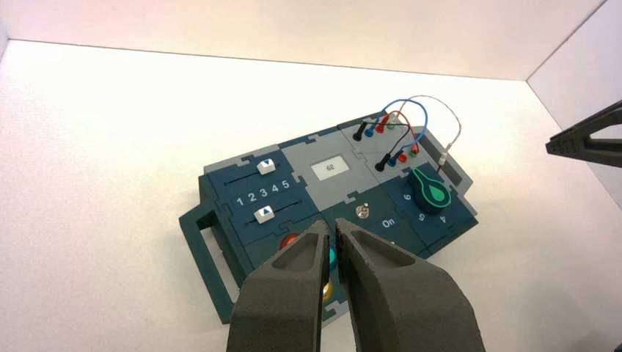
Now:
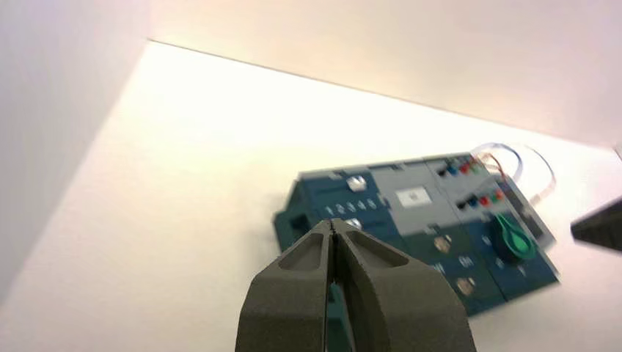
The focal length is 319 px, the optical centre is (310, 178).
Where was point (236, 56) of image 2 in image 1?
[123, 45]
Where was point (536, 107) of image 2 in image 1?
[449, 51]
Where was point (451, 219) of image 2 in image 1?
[370, 183]
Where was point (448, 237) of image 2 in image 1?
[369, 202]
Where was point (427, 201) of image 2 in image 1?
[345, 169]
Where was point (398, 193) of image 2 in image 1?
[314, 168]
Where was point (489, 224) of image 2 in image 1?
[409, 180]
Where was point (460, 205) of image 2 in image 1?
[379, 167]
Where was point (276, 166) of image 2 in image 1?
[187, 161]
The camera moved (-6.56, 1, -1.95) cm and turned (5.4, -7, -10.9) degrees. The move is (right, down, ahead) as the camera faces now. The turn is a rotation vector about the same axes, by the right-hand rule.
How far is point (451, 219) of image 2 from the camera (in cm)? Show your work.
Match in image 1: (370, 183)
Lens distortion: small
Without the rotation = (370, 183) rotated by (-5.4, 7, 10.9) degrees = (407, 229)
Shift in x = 407 − 451 = -44 px
Pixels from centre = 407 − 310 = 97 px
Depth = (focal length × move right − pixels from centre × move ahead) ÷ shift = (319 × (-6.56) − 97 × (-1.95)) ÷ (-44) = (-2092.64 − (-189.15)) ÷ (-44) = -1903.49 ÷ (-44) = 43.3 cm
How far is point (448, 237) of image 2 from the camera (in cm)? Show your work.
Match in image 1: (369, 202)
Lens distortion: small
Without the rotation = (369, 202) rotated by (-5.4, 7, 10.9) degrees = (402, 249)
Shift in x = 402 − 448 = -46 px
Pixels from centre = 402 − 310 = 92 px
Depth = (focal length × move right − pixels from centre × move ahead) ÷ shift = (319 × (-6.56) − 92 × (-1.95)) ÷ (-46) = (-2092.64 − (-179.4)) ÷ (-46) = -1913.24 ÷ (-46) = 41.6 cm
